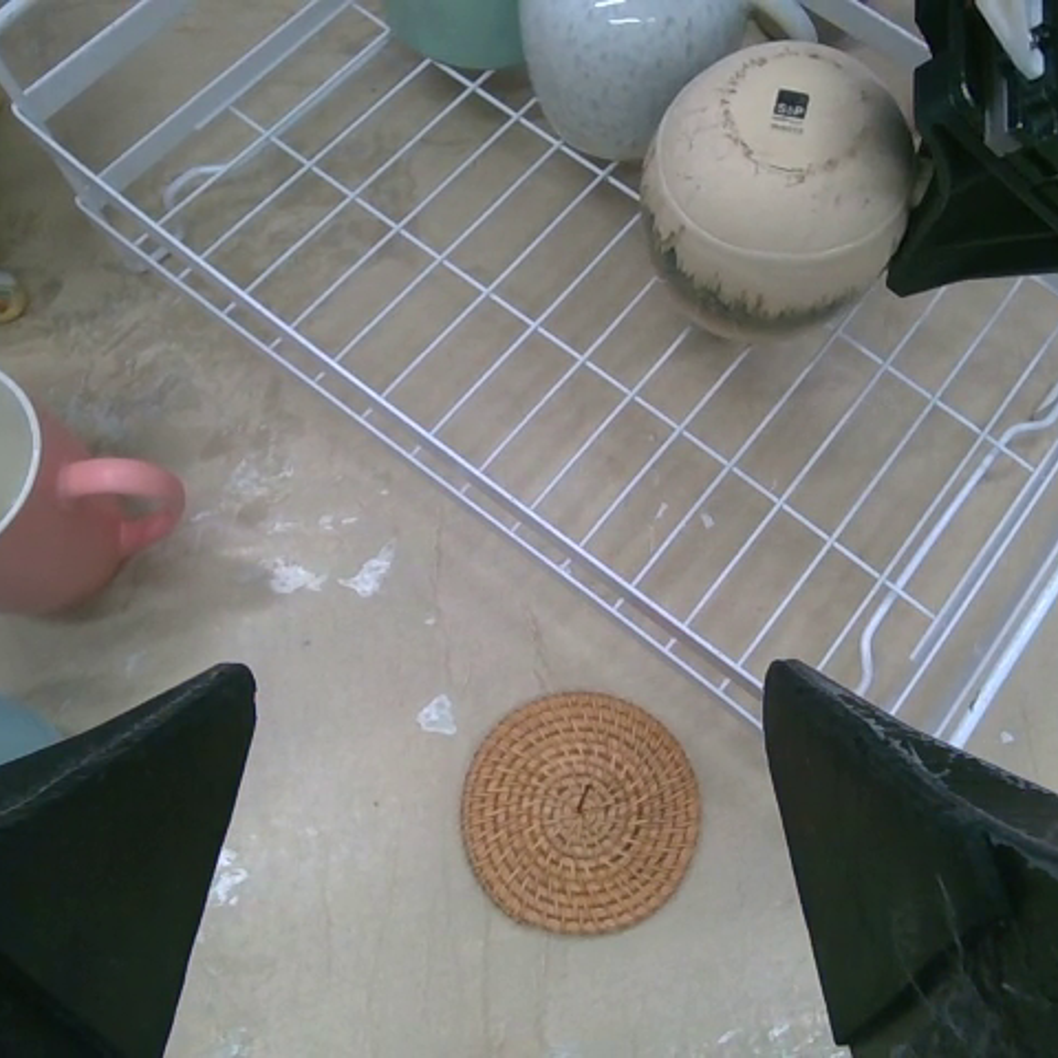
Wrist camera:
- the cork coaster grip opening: 9.9 cm.
